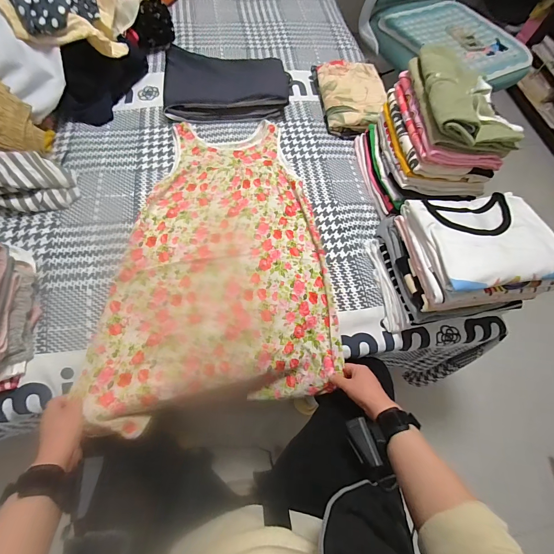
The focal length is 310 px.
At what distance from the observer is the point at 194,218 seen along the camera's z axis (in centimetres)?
67.5

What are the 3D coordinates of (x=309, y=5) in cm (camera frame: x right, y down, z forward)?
(11.6, -97.3, 113.5)

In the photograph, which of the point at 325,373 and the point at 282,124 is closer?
the point at 325,373

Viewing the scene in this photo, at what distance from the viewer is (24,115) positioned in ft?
2.067

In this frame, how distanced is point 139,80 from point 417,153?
784mm

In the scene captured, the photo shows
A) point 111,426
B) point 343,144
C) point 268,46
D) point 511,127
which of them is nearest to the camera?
point 111,426

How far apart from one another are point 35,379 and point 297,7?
1.368 meters

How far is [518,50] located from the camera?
1.080m

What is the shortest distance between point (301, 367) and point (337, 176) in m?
0.487

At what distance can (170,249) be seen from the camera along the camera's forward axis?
2.081 ft

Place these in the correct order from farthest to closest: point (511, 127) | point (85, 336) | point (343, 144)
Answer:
point (343, 144), point (511, 127), point (85, 336)

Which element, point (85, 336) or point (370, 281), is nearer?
point (85, 336)

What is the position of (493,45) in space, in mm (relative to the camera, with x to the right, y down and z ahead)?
(737, -784, 1076)

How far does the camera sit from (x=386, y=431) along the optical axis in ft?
1.442

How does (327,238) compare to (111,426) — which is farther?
(327,238)

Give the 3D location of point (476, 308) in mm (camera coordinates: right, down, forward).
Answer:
(402, 65, 618)

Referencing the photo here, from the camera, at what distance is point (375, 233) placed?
0.719 meters

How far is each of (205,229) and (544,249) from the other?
0.644 m

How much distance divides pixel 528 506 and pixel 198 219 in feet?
4.807

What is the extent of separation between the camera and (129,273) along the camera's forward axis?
0.591 meters

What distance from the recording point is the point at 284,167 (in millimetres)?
769

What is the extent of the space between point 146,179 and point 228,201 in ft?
0.658

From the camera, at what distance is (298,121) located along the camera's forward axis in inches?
34.20
